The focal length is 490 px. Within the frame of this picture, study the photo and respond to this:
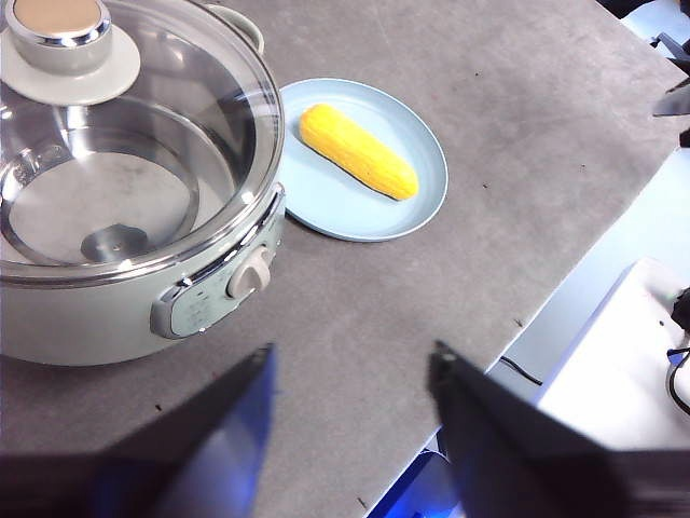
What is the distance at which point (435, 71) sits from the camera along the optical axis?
2.005ft

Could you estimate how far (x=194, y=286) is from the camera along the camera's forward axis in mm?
280

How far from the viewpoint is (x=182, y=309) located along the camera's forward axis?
11.45 inches

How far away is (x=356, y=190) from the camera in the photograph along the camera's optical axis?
0.478 m

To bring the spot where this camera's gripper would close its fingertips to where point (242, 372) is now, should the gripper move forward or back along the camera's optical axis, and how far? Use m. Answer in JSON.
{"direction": "back", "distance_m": 0.023}

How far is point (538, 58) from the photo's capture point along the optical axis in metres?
0.685

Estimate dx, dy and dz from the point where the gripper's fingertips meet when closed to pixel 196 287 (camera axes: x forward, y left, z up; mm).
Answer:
(150, 90, 11)

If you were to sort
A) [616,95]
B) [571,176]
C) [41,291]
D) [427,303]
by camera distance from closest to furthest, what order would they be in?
[41,291], [427,303], [571,176], [616,95]

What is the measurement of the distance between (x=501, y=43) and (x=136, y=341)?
0.615m

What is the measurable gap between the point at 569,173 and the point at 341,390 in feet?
1.283

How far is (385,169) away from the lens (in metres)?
0.465

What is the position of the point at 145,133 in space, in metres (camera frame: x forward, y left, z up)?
(0.381, 0.161, 0.098)

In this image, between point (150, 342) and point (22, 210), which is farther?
point (22, 210)

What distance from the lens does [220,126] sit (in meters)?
0.384

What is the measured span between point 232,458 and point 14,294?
19.7 centimetres

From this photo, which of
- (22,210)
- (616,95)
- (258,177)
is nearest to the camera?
(258,177)

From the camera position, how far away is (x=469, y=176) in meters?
0.538

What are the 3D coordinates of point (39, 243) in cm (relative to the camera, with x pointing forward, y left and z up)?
(33.7, 21.5, 1.1)

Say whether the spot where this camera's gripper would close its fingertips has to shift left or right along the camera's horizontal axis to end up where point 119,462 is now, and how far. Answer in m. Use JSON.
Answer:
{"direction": "left", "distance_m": 0.029}

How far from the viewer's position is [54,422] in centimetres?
32.2

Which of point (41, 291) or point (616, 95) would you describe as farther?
point (616, 95)

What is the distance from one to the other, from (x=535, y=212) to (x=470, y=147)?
0.103 metres

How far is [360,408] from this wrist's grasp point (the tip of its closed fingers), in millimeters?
263

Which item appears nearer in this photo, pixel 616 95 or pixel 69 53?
pixel 69 53

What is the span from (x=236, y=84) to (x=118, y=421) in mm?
248

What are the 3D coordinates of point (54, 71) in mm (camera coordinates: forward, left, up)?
(253, 154, 97)

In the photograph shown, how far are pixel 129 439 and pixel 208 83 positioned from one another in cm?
33.2
